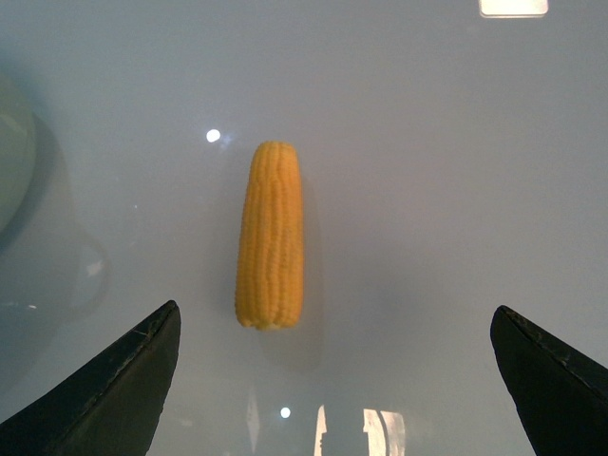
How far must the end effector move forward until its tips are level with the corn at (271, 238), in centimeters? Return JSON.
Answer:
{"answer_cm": 15.6}
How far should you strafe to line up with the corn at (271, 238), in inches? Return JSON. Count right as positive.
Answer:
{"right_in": -1.3}
